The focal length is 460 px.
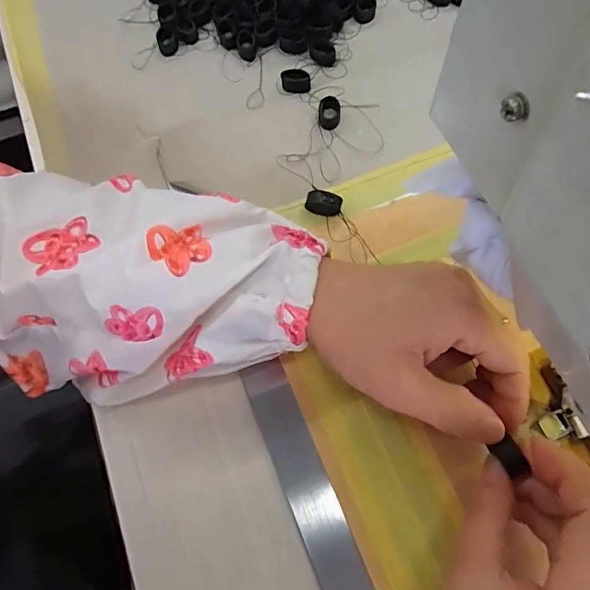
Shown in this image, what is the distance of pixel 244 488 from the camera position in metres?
0.239

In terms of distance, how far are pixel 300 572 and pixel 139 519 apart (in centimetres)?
8.2

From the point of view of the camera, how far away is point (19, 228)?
8.54 inches

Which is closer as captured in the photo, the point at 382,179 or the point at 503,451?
the point at 503,451

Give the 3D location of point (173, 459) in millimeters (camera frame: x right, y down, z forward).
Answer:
(-60, 83, 244)

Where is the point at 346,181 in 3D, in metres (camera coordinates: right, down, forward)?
(0.034, -0.073, 0.293)

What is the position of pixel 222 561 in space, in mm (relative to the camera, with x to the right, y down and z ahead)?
(-33, 126, 227)

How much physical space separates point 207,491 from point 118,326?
96mm

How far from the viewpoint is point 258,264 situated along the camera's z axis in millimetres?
204

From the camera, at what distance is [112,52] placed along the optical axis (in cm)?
33.0

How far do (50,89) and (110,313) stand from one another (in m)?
0.228

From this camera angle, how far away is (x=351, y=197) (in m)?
0.287

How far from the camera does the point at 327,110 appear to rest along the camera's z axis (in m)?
0.307

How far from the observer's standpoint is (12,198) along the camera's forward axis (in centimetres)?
22.6

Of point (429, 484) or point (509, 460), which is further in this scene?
point (429, 484)

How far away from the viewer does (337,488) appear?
0.233 metres

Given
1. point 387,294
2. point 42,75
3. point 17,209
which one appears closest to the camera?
point 387,294

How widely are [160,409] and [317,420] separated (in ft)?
0.272

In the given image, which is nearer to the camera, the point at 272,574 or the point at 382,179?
the point at 272,574

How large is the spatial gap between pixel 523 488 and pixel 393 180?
0.189m

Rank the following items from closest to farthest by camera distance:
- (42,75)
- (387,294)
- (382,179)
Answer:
(387,294) → (382,179) → (42,75)

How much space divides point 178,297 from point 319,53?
0.231 m

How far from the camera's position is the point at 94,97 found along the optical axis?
337 mm
